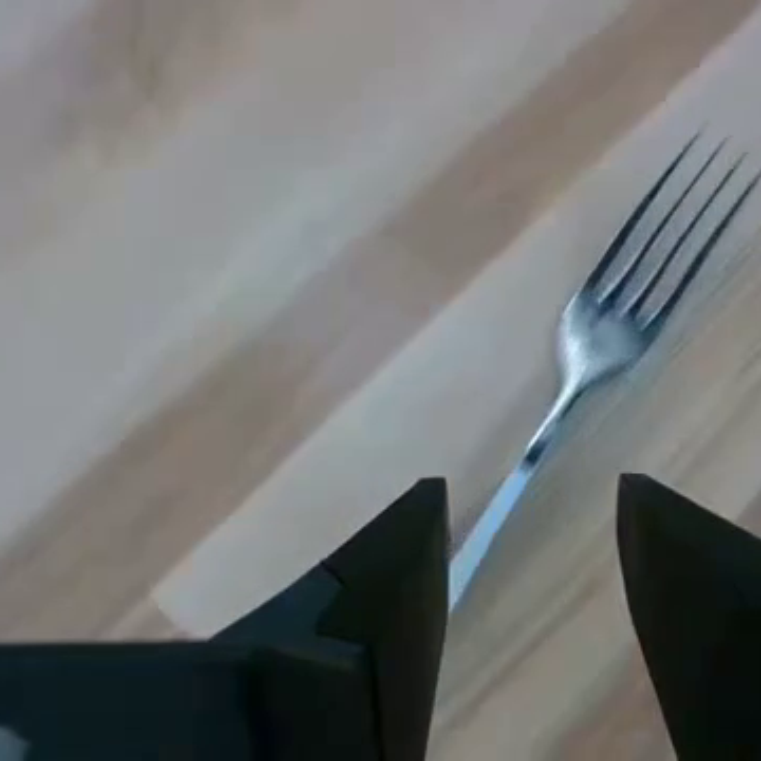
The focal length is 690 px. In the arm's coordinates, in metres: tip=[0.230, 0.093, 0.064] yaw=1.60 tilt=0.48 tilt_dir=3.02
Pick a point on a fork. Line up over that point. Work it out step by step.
Fork: pixel (633, 297)
Spot straight below the gripper: (486, 494)
Gap right in the picture ≈ 0.042 m
Gap up in the picture ≈ 0.055 m
Picture right, in the arm's axes = (cos(yaw), sin(yaw)) = (cos(1.60), sin(1.60)) = (-0.029, 1.000)
Picture up, in the arm's axes = (-sin(yaw), cos(yaw)) = (-1.000, -0.029)
Move = gap right · picture right + gap up · picture up = 0.042 · (-0.029, 1.000) + 0.055 · (-1.000, -0.029) = (-0.056, 0.040) m
New position = tip + move = (0.230, 0.093) + (-0.056, 0.040) = (0.174, 0.133) m
Length of the move = √((-0.056)² + 0.040²) = 0.069 m
Lined up already (within 0.02 m)? 0.069 ≥ 0.02, so no
